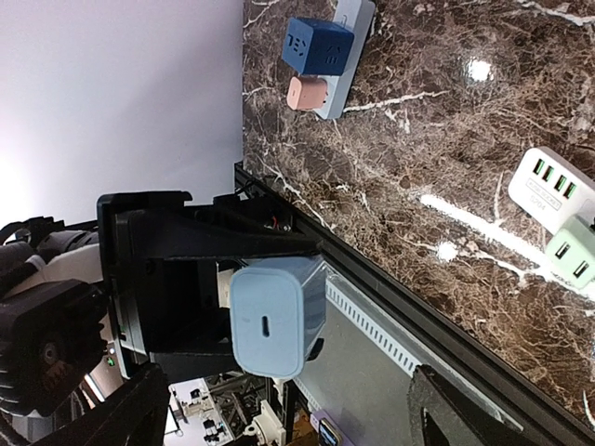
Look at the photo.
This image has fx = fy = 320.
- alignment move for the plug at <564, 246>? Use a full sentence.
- Getting the TCP in line with the plug at <564, 246> takes 0.17 meters to the right and 0.01 meters up.
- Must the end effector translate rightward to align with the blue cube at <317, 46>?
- Yes.
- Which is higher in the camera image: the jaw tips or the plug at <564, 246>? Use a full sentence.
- The plug at <564, 246> is higher in the camera image.
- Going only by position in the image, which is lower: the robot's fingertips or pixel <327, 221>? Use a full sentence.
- In the image, the robot's fingertips appear lower than pixel <327, 221>.
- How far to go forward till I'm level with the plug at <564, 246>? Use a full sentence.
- The fingertips would come level with the plug at <564, 246> after a forward move of 0.07 meters.
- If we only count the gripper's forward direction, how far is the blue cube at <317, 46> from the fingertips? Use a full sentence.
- The forward distance from the fingertips along the tool axis to the blue cube at <317, 46> is 0.31 meters.
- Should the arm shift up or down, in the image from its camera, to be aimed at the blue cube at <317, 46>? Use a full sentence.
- In the camera picture, the jaws need to travel toward the blue cube at <317, 46> by going up.
